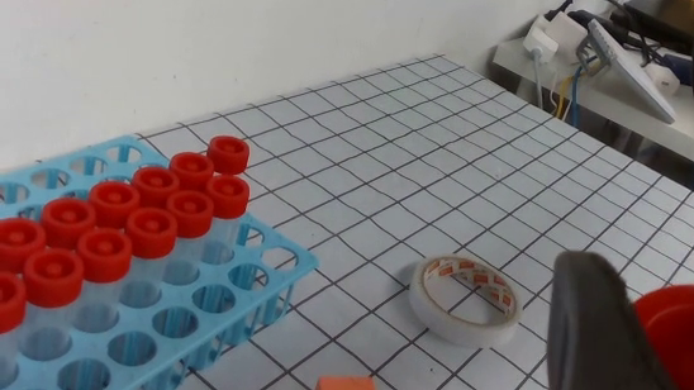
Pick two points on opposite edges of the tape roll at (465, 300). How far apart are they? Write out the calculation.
Actual size ≈ 8.2 cm
Edge pixels: (411, 279), (516, 324)
Size in pixels = √((516 - 411)² + (324 - 279)²) = 114 px
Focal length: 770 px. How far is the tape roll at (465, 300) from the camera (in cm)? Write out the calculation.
Depth = focal length · actual size / size in pixels = 770 · 8.2 / 114 = 55.4 cm
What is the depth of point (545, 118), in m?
0.97
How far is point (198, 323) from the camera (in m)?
0.44
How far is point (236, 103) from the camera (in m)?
0.76
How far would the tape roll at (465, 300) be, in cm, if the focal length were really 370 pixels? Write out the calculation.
Depth = focal length · actual size / size in pixels = 370 · 8.2 / 114 = 26.6 cm
